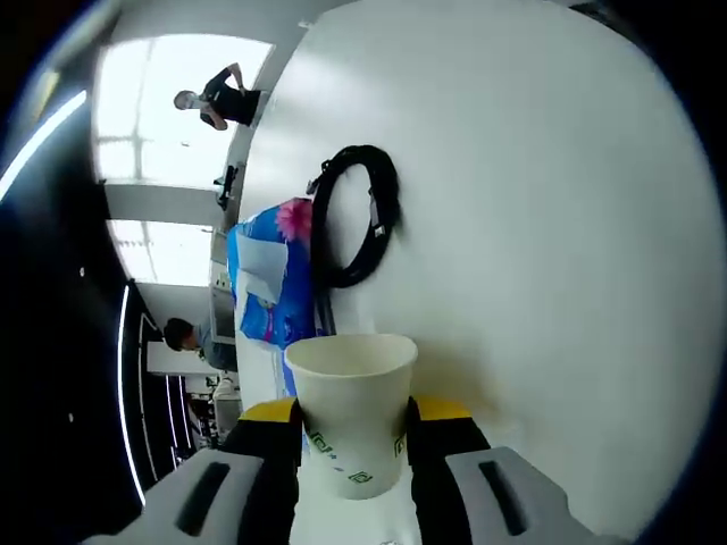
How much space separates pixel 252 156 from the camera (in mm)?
1076

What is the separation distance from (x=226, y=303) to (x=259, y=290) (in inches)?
61.43

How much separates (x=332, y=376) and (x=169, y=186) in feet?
9.945

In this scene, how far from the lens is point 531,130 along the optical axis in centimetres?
7.9

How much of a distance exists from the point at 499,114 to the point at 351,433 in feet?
0.589

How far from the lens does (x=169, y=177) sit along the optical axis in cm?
181.0

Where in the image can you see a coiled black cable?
[359, 216]

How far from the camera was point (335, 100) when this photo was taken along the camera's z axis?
27.2 centimetres

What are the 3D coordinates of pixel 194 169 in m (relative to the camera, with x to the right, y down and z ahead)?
(-1.745, -1.260, 1.872)

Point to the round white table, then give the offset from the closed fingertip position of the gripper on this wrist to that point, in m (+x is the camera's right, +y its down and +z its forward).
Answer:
(546,227), offset (0.086, -0.078, -0.044)

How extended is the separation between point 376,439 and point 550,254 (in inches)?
4.33

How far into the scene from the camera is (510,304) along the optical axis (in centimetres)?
9.5

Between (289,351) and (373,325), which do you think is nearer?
(289,351)

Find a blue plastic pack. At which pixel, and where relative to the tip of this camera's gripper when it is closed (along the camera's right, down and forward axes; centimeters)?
(273,283), offset (-7.3, -5.5, 7.6)

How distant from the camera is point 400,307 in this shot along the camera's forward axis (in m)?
0.155

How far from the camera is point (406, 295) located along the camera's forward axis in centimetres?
15.2

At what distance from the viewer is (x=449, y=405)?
3.56 inches

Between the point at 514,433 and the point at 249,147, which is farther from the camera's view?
the point at 249,147

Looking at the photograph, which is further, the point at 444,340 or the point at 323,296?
the point at 323,296

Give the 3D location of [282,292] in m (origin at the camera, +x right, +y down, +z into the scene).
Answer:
(-0.068, 0.003, 0.203)
